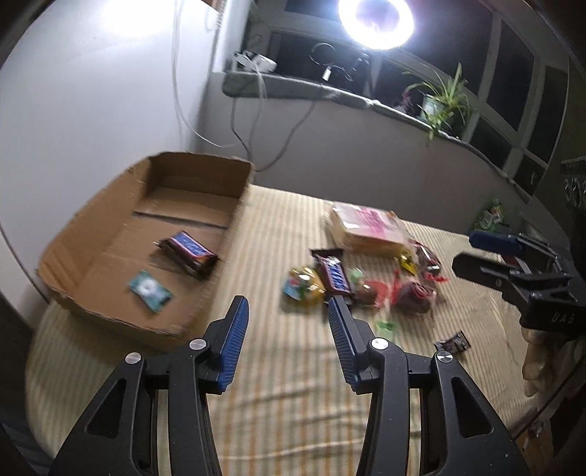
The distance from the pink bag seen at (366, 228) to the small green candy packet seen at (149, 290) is 26.2 cm.
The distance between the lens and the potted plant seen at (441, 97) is 50.5 cm.
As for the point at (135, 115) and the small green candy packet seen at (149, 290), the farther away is the point at (135, 115).
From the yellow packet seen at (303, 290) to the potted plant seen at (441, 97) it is 78.8 cm.
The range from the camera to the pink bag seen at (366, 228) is 28.4 cm.
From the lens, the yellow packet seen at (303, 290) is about 21.7 cm away.
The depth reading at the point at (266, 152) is 64.1 cm.
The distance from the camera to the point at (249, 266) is 24.3 cm.
